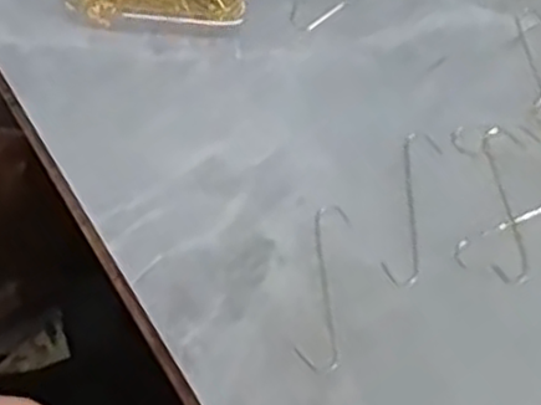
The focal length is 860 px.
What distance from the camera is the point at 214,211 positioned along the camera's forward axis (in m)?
0.34

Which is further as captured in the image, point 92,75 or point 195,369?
point 92,75

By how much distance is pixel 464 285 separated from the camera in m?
0.33

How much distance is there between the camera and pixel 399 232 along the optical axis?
0.34 meters

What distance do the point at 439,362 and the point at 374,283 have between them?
36 mm

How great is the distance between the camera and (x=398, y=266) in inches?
13.12

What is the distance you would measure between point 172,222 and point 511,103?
0.485ft

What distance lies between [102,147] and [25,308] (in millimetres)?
704

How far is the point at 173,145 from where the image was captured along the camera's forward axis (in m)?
0.34

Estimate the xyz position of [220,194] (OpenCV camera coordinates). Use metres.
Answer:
(-0.020, -0.003, 0.339)

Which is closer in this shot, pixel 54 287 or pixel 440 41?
pixel 440 41

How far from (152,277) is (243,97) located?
8.3 centimetres

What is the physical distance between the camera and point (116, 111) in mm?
350

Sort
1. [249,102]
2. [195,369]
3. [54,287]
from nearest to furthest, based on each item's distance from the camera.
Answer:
[195,369]
[249,102]
[54,287]

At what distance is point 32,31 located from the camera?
1.171 ft

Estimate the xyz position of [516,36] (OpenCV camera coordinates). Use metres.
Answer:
(0.105, -0.071, 0.372)

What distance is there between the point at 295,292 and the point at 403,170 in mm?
66

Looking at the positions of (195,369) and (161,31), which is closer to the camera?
(195,369)

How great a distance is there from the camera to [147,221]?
0.33 metres

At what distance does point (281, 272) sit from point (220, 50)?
0.10 metres

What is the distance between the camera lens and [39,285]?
3.277ft

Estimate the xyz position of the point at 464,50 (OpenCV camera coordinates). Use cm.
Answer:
(8.2, -6.5, 36.8)

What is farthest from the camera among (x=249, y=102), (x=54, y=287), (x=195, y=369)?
(x=54, y=287)
